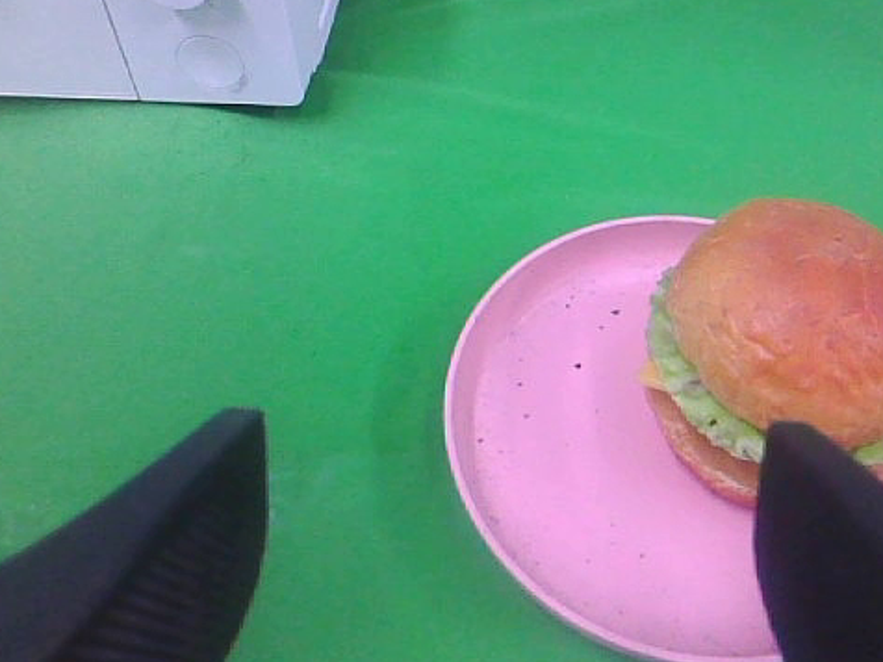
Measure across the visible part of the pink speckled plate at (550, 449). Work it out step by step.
Real span ≈ 18.8 cm
Opposite edges: (561, 238), (630, 653)
Span in the image = sqrt((630 - 561)^2 + (653 - 238)^2) = 421 px
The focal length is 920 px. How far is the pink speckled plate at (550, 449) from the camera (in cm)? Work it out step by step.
Distance = focal length * real span / span in the image = 920 * 18.8 / 421 = 41.1 cm
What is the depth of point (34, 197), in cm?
49.5
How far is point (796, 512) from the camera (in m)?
0.108
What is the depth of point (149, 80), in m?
0.512
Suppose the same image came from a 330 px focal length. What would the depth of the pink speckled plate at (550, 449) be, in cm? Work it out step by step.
Distance = focal length * real span / span in the image = 330 * 18.8 / 421 = 14.7 cm
